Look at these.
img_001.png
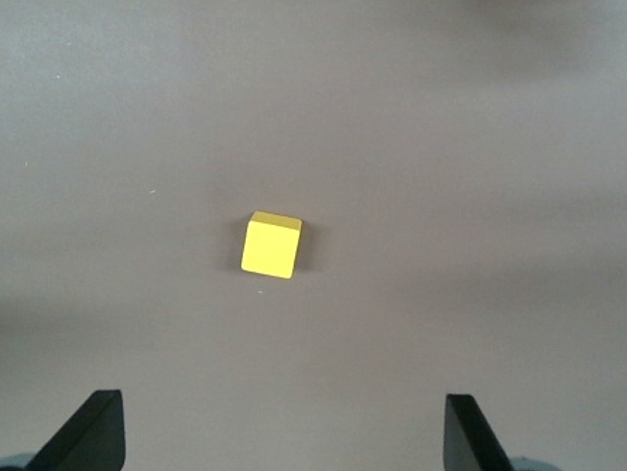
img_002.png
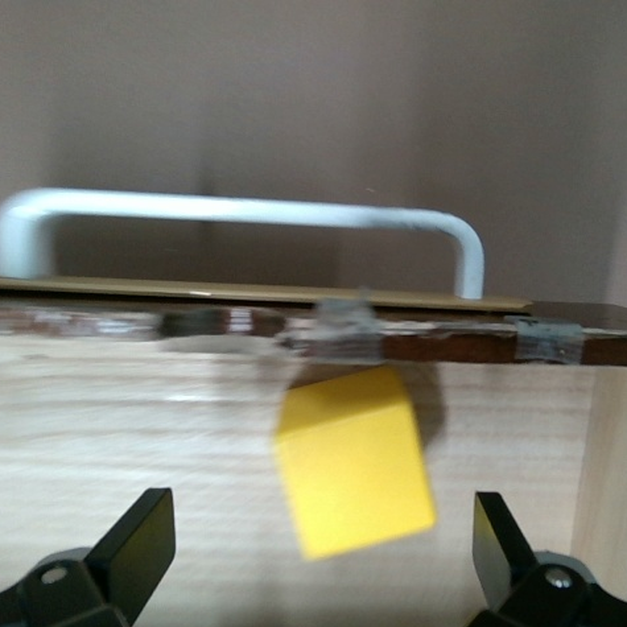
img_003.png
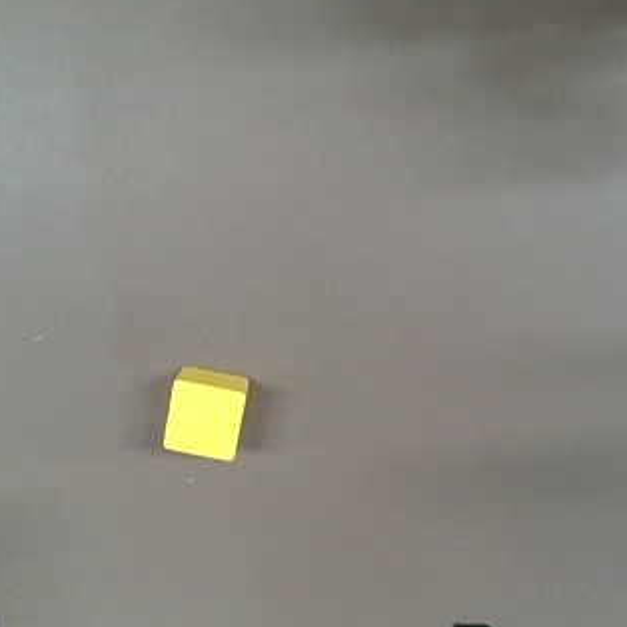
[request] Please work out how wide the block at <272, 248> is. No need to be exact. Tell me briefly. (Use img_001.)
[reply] For the block at <272, 248>, the width is 53 millimetres.
